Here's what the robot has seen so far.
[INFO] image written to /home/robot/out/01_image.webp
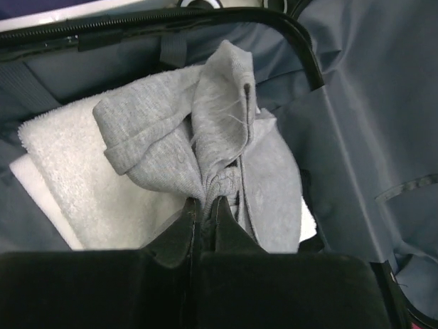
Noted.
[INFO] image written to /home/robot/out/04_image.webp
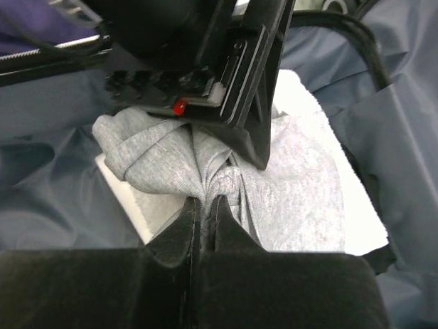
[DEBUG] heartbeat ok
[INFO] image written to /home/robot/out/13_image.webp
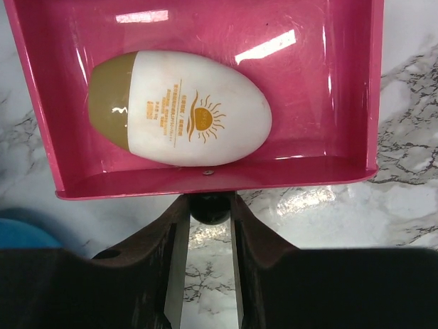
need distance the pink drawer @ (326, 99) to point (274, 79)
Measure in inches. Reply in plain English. Around 1.3 inches.
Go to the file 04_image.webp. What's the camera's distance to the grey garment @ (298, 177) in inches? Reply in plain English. Maybe 7.7 inches.
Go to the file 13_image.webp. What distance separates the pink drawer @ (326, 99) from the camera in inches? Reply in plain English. I'd say 6.3 inches.
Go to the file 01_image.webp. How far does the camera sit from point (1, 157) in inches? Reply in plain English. I'd estimate 9.2 inches.
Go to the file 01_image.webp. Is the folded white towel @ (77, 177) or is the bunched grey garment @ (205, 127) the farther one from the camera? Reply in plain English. The folded white towel is farther.
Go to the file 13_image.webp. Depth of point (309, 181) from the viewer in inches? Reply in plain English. Estimated at 5.4 inches.
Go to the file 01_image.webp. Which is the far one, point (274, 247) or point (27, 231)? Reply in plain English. Point (27, 231), I'd say.
